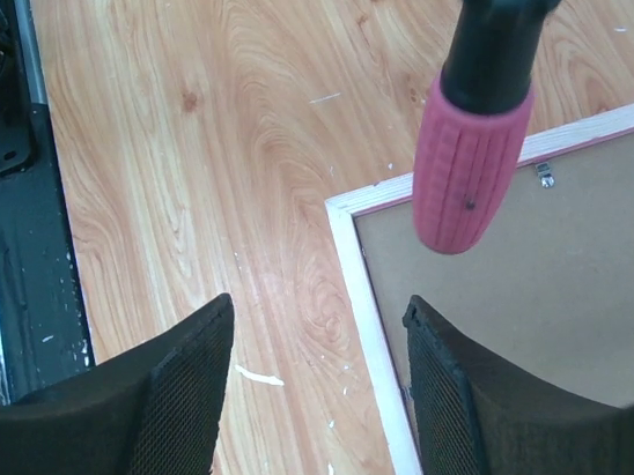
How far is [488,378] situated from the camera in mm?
83

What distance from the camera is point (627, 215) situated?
27.9 centimetres

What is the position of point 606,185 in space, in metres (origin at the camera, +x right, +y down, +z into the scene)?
(0.172, -0.031, 0.286)

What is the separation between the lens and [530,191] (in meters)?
0.29

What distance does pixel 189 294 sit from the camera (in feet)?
1.12

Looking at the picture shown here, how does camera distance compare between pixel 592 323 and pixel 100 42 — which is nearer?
pixel 592 323

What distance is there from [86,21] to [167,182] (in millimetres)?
173

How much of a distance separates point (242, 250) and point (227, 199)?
3.9cm

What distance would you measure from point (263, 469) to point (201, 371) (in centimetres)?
22.2

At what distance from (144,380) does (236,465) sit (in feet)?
0.83

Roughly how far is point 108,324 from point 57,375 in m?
0.05

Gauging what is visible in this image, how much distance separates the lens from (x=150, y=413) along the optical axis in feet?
0.27

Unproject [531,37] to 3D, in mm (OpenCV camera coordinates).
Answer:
(33, -31, 75)

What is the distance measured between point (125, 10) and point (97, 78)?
6.2cm

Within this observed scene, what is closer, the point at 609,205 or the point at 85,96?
the point at 609,205

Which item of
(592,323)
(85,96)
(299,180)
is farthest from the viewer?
(85,96)

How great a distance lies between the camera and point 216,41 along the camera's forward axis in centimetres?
38.8

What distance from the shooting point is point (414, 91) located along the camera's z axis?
33.9cm

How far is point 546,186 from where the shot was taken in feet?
0.96

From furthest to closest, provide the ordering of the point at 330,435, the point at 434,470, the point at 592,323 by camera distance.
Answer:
the point at 330,435, the point at 592,323, the point at 434,470

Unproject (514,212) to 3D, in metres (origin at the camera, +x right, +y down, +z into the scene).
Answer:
(0.119, -0.015, 0.295)

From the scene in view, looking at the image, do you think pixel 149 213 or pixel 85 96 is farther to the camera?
pixel 85 96

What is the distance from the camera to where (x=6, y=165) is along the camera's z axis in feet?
1.29
